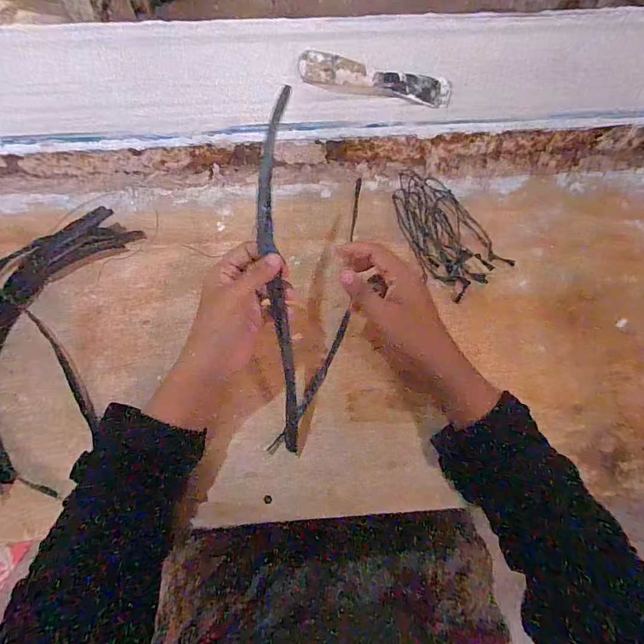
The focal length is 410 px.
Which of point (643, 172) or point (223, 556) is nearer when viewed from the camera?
point (223, 556)

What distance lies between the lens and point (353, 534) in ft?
1.26

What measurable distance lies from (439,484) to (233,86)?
516 mm

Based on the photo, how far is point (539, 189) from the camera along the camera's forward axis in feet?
1.69

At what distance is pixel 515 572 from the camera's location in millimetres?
344

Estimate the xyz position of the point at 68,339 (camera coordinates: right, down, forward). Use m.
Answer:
(-0.263, 0.018, 0.425)

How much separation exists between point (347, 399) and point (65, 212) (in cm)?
39.2

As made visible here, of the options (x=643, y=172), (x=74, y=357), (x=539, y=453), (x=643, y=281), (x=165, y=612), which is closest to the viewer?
(x=165, y=612)

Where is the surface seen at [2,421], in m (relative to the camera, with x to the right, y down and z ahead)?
(-0.305, 0.095, 0.390)

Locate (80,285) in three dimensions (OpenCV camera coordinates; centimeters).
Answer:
(-26.5, -4.0, 45.0)

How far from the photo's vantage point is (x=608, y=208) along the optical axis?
1.666 feet

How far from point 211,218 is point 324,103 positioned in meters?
0.18

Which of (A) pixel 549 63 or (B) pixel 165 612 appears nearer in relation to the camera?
(B) pixel 165 612

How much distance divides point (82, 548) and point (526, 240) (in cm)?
54.3

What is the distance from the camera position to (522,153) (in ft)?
1.71

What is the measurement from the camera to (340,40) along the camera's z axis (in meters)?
0.54

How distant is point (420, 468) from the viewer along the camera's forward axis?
15.44 inches

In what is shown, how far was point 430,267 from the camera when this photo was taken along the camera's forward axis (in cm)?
46.3

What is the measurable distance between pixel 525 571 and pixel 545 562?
0.02m

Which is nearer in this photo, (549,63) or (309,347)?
(309,347)

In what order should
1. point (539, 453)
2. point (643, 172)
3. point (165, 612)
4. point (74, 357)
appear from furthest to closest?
1. point (643, 172)
2. point (74, 357)
3. point (539, 453)
4. point (165, 612)

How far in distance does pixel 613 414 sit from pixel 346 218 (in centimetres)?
35.2

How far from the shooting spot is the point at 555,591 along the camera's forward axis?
328 millimetres
